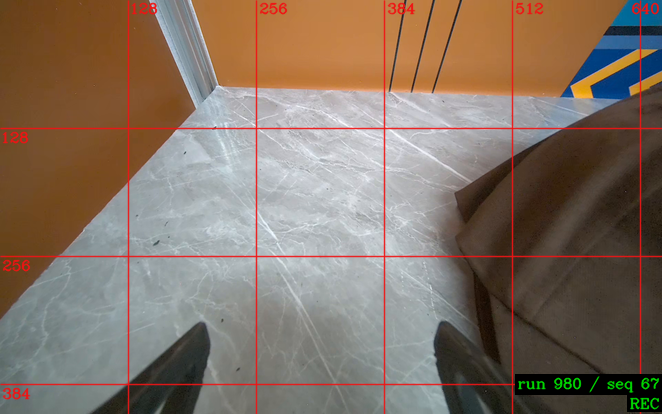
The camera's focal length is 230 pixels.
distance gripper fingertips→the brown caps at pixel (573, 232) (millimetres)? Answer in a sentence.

The distance from the fingertips to the brown caps at pixel (573, 232) is 139 millimeters.

